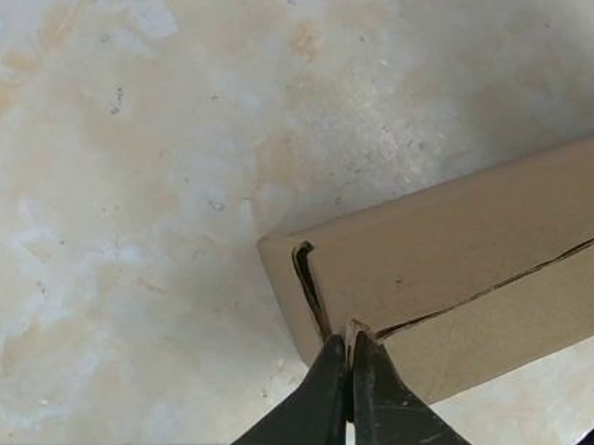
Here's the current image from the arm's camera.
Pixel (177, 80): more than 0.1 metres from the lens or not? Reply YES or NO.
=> YES
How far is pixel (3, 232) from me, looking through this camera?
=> I'd say 0.234 metres.
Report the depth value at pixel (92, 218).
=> Depth: 0.238 metres.
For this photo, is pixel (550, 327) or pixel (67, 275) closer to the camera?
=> Pixel (550, 327) sits closer.
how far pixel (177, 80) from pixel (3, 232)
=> Roughly 0.083 metres in a straight line.
